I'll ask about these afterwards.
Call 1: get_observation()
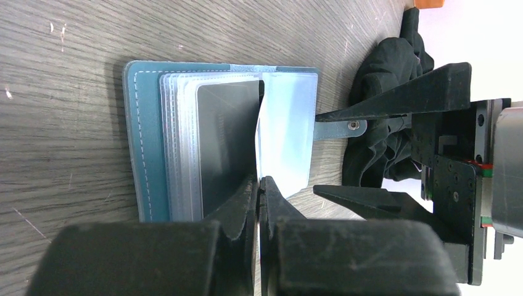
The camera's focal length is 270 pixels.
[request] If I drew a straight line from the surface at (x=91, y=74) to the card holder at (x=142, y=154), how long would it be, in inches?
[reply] 1.3 in
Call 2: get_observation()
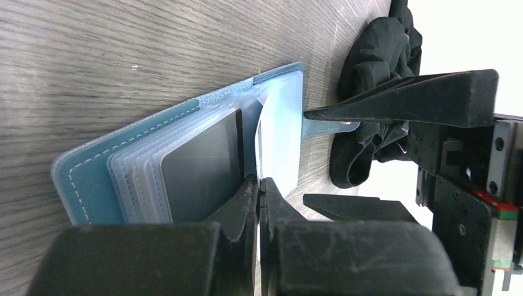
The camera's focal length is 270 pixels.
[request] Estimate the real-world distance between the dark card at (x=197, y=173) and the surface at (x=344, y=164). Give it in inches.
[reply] 9.6 in
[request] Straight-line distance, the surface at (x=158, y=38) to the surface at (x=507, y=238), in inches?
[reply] 6.4 in
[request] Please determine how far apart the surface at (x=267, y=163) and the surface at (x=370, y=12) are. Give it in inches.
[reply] 11.0 in
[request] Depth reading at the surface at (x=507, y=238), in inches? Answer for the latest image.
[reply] 4.4 in
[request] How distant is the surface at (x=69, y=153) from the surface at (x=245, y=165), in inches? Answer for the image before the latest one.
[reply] 3.1 in
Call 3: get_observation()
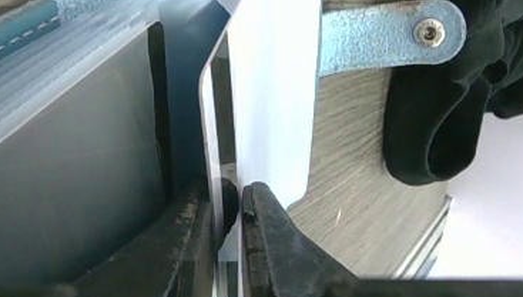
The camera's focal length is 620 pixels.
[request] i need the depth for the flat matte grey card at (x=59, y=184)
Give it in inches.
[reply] 3.7 in
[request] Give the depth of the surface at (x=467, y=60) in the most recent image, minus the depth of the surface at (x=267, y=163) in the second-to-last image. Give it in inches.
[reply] 3.0 in
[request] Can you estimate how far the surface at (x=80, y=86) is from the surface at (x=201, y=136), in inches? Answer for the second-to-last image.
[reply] 1.7 in
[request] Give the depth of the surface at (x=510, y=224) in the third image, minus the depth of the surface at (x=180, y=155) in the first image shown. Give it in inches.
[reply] 21.1 in
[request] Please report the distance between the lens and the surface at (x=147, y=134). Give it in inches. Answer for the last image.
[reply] 4.6 in
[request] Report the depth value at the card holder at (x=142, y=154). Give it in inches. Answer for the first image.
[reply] 4.1 in
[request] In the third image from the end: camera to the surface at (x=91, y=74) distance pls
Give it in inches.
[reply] 3.5 in
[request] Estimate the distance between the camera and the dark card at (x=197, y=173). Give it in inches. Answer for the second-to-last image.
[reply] 4.1 in
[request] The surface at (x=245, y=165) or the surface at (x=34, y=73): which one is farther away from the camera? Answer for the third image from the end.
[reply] The surface at (x=245, y=165)
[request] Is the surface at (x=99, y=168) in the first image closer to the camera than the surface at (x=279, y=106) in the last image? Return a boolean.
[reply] True
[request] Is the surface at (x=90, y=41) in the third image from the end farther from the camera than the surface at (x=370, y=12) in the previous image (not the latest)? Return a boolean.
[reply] False
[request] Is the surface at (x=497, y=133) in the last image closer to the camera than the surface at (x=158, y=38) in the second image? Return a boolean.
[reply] False
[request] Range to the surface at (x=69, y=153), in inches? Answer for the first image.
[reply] 3.5 in
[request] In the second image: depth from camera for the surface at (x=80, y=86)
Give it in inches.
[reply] 2.9 in
